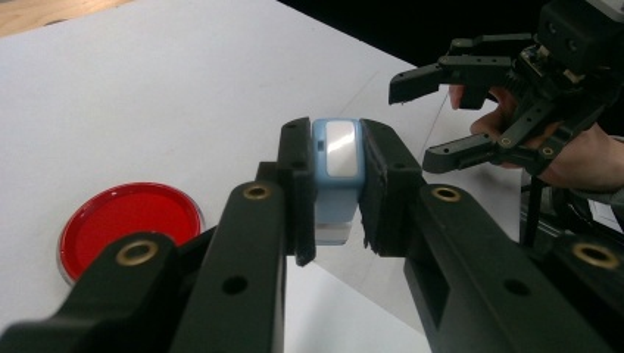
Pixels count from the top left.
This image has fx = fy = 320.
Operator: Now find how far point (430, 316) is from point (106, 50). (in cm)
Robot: 38.5
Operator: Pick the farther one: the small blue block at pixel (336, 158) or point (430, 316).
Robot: small blue block at pixel (336, 158)
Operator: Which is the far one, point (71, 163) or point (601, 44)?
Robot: point (71, 163)
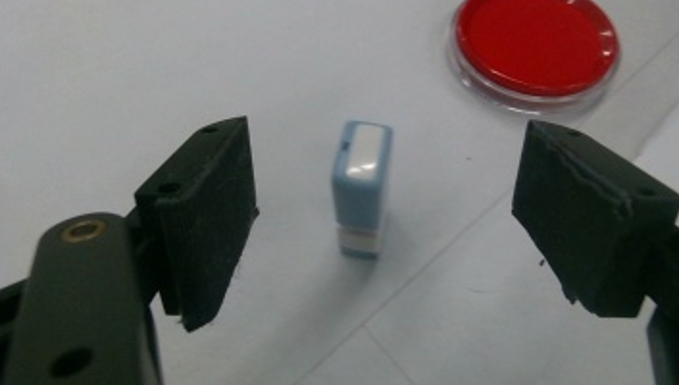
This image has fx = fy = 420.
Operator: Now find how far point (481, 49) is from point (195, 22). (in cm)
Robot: 15.2
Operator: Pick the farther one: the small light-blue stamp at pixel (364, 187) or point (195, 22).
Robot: point (195, 22)
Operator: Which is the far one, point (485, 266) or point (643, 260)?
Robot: point (485, 266)
